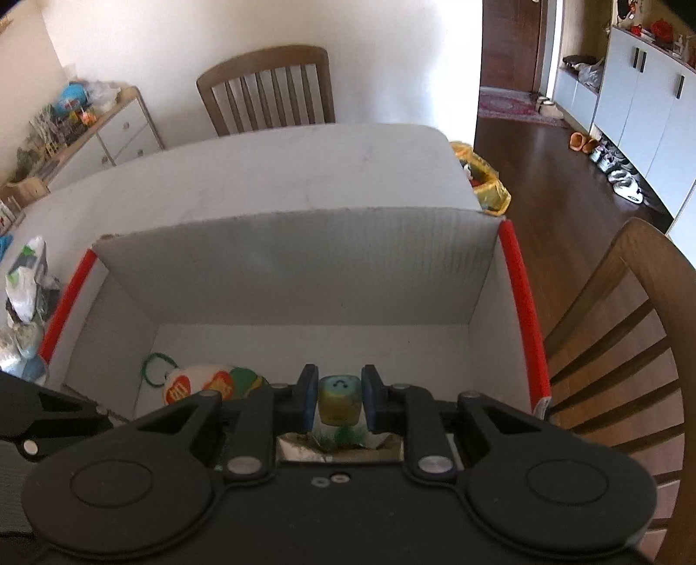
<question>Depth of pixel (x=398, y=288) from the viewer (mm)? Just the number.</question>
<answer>202</answer>
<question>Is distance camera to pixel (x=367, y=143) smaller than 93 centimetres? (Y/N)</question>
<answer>Y</answer>
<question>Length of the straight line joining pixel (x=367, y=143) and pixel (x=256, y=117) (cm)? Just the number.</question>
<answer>83</answer>
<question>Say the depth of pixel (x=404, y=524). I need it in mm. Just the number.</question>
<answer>41</answer>
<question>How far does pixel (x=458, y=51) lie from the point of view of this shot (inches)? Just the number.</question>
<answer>32</answer>
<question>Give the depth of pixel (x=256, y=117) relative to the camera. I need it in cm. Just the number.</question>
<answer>101</answer>
